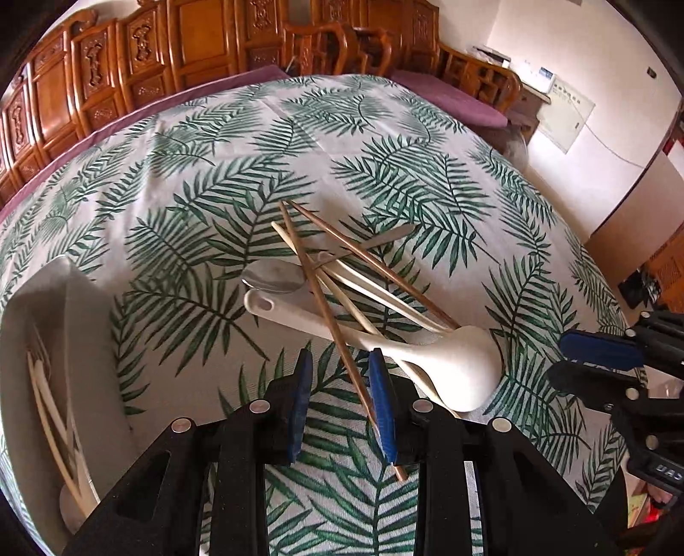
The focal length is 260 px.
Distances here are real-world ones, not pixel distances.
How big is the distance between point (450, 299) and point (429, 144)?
0.237 meters

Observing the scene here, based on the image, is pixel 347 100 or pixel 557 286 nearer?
pixel 557 286

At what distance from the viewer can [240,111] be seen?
11.87 inches

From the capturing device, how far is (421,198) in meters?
0.234

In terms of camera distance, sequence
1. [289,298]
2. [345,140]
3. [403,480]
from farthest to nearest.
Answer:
[345,140] → [289,298] → [403,480]

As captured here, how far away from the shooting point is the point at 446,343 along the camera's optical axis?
0.468ft

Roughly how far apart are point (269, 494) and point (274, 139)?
331mm

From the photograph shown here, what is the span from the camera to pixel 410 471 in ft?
0.403

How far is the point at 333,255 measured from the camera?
189 millimetres

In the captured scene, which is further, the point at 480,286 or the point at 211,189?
the point at 211,189

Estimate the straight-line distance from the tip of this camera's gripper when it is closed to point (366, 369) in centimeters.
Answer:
2.8

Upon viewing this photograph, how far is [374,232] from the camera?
205 mm

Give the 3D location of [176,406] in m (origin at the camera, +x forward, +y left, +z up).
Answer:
(0.124, 0.099, -0.069)

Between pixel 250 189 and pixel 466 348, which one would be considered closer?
pixel 466 348

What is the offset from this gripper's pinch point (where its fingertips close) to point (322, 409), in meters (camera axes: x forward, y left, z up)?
(0.007, 0.011, -0.031)

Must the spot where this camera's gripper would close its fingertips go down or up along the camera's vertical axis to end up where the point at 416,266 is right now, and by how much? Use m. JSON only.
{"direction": "up", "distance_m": 0.053}

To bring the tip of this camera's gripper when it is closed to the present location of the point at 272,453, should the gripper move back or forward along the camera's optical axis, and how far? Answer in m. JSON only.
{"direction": "back", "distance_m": 0.064}

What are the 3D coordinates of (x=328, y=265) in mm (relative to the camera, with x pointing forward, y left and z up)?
(180, 9, 18)

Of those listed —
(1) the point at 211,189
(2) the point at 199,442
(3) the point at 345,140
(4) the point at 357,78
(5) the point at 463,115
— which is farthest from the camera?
(5) the point at 463,115

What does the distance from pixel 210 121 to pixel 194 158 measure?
0.107 m

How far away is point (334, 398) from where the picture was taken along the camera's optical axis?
0.141 m

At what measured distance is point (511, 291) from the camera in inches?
7.63

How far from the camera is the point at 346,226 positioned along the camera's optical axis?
204 mm

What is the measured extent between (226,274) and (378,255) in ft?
0.365

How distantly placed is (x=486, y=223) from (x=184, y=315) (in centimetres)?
27.7

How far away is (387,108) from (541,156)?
5.060 feet

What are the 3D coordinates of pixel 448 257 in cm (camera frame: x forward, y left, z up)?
(20.2, -8.7, 2.8)
